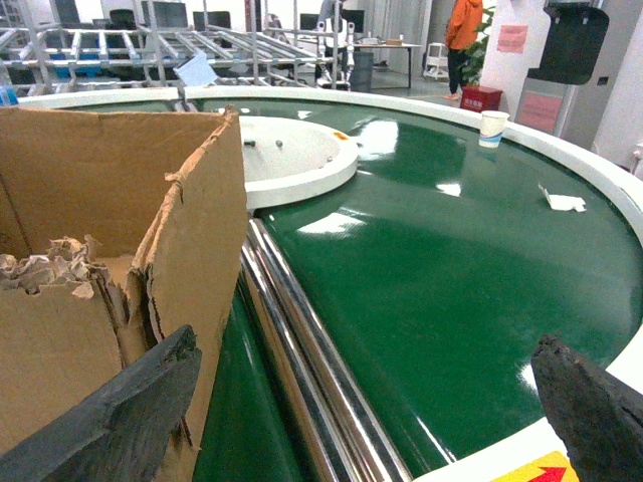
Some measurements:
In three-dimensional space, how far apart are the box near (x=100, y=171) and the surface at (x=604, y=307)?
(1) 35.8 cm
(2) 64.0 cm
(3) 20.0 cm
2
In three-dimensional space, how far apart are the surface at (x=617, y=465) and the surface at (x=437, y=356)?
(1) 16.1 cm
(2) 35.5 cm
2
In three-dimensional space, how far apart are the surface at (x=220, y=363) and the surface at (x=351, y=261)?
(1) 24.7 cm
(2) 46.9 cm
1
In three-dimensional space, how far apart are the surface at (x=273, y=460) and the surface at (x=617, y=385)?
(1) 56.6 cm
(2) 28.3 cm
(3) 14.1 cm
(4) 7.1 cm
2
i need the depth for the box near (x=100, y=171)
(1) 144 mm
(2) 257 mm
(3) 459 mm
3
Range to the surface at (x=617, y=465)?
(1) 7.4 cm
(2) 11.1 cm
1
